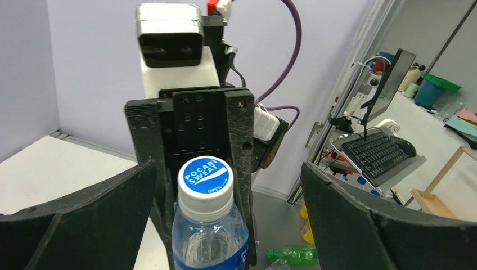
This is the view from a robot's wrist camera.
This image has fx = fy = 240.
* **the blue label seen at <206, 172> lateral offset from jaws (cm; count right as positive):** -1
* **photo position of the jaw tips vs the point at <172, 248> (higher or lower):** higher
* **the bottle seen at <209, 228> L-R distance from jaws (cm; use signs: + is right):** -1
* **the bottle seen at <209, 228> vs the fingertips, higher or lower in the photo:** lower
